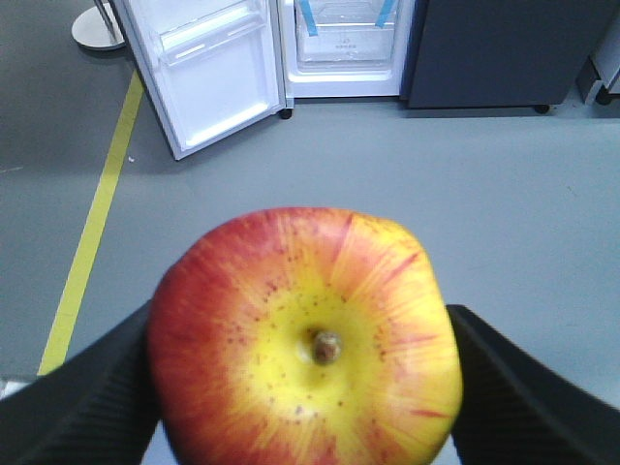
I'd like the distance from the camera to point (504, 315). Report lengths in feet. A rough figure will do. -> 4 feet
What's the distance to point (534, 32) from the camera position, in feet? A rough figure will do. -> 4 feet
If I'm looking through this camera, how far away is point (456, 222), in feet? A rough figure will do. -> 4 feet
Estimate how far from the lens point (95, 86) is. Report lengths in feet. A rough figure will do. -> 5 feet
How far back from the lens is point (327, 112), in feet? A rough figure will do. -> 5 feet
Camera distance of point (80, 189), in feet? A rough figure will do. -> 5 feet
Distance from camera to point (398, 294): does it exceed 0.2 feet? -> yes
